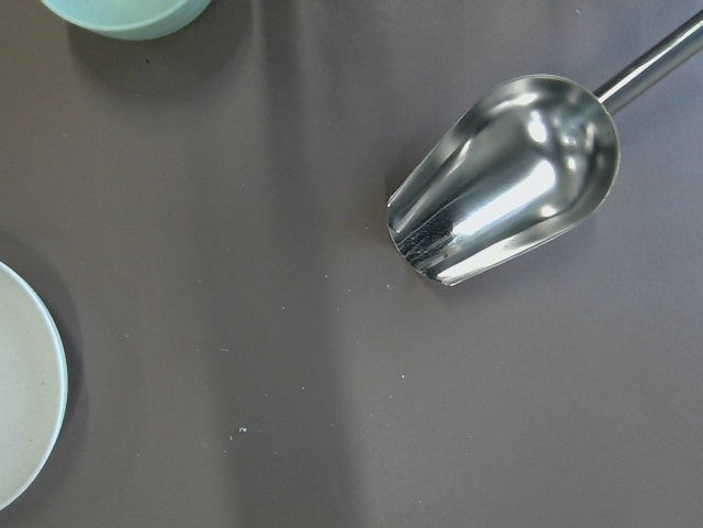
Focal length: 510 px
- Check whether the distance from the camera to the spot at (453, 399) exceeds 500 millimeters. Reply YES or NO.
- NO
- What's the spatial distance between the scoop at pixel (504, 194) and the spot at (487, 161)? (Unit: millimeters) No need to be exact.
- 24 millimeters
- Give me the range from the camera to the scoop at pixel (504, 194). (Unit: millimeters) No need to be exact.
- 322 millimeters
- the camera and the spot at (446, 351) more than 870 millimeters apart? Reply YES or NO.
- NO
